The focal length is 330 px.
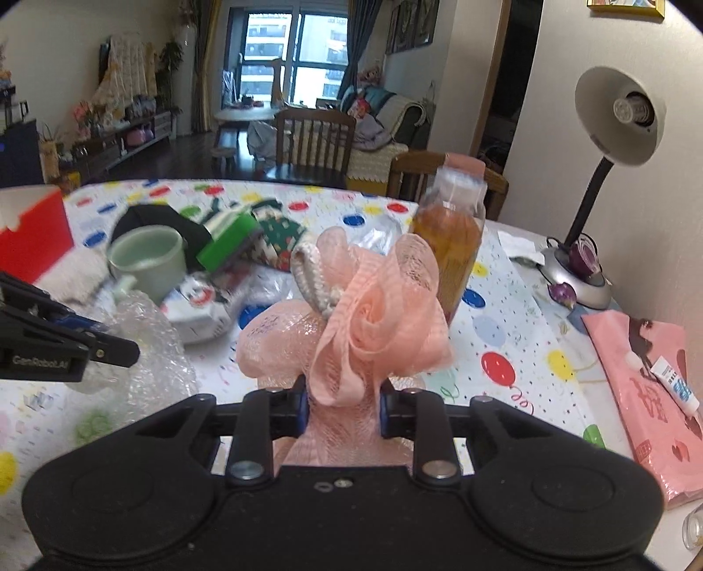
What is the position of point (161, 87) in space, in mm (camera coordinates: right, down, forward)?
(-2381, -2770, 3111)

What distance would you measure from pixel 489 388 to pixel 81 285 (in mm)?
490

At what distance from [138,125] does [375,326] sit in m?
4.070

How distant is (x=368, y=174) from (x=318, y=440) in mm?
1910

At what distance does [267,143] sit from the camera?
2.291 m

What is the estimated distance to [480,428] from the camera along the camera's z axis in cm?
8.3

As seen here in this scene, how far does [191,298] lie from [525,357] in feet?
1.261

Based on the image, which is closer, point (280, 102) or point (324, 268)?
point (324, 268)

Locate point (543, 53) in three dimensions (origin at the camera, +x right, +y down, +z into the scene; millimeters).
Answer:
(657, -816, 696)

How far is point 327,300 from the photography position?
0.134 m

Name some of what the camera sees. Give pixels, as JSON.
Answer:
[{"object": "pink mesh pouf", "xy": [356, 315]}]

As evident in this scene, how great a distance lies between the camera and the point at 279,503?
0.168ft

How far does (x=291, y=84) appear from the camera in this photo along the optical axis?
4.081 meters

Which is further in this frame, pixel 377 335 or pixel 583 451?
pixel 377 335

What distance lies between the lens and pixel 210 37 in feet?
10.371

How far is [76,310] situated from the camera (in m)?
0.293

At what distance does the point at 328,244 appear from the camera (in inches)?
5.73

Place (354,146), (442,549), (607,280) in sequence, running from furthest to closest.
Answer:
(354,146)
(607,280)
(442,549)
